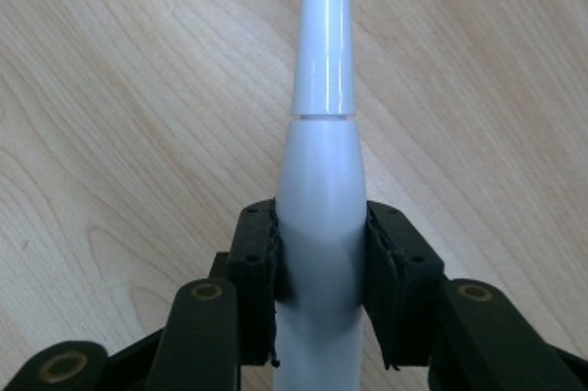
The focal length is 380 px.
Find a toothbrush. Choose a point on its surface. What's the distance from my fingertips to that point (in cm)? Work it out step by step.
Where the fingertips would meet: pixel (316, 229), depth: about 11.2 cm
Toothbrush: pixel (320, 191), depth: about 8.6 cm
Forward = object depth - fingertip depth = 8.6 - 11.2 = -2.6 cm
Right of the fingertips: about -0.1 cm
Down from the fingertips: about -1.0 cm
Straight-line distance = sqrt(forward^2 + right^2 + down^2) = sqrt((-2.6)^2 + (-0.1)^2 + (-1.0)^2) = 2.8 cm
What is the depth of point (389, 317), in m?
0.078
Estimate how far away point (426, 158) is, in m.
0.145
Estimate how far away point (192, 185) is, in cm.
14.5
